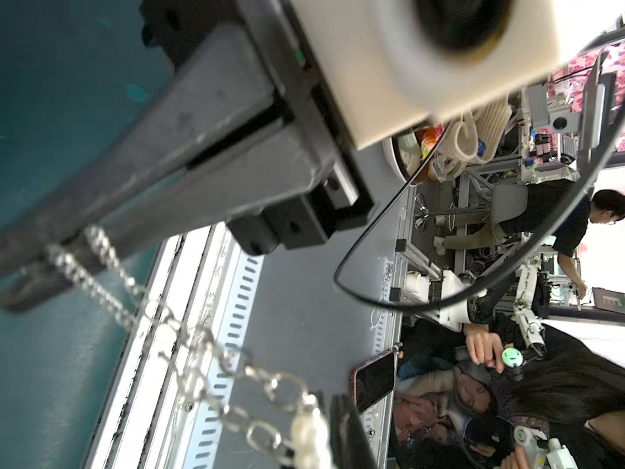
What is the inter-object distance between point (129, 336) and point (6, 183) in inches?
5.83

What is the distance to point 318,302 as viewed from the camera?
1.637ft

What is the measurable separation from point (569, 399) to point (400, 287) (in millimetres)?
464

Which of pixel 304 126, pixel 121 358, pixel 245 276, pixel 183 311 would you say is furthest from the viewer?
pixel 245 276

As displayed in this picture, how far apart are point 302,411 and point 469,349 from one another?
829 millimetres

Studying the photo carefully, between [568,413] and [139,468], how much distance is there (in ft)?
2.850

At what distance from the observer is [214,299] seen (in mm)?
362

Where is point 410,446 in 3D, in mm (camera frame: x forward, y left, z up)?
(816, -269, -541)

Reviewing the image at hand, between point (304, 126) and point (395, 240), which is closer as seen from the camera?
point (304, 126)

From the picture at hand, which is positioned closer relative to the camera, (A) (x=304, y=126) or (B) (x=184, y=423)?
(A) (x=304, y=126)

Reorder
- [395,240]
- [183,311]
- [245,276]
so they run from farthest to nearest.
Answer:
[395,240] > [245,276] > [183,311]

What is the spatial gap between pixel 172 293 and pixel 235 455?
20.6 centimetres

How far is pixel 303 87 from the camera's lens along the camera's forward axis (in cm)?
9.1

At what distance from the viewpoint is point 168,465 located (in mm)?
317

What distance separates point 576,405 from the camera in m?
0.672

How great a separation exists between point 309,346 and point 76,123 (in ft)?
1.252

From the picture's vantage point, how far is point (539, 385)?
720mm

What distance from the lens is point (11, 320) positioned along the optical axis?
24.0cm

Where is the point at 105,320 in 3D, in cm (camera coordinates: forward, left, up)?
(28.4, 18.3, -7.2)

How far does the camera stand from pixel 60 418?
259 millimetres

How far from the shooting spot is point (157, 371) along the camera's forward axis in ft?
1.036

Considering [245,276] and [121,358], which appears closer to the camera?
[121,358]

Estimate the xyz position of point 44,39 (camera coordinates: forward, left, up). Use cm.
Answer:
(25.9, 21.3, 14.6)
